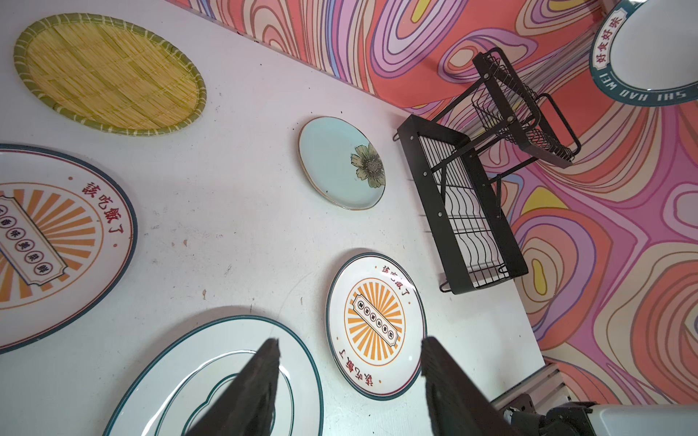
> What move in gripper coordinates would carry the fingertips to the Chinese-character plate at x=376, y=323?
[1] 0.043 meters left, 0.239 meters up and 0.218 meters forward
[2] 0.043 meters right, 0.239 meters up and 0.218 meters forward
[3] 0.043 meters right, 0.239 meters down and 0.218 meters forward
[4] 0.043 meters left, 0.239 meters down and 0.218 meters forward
3
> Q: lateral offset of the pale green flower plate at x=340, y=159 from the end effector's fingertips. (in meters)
0.020 meters left
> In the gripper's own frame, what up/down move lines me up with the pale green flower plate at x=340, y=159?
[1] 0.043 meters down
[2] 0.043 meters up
1
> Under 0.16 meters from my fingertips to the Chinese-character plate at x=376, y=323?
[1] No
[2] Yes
1
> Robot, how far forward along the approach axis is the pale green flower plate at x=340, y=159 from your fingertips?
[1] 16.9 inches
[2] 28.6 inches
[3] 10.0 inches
1
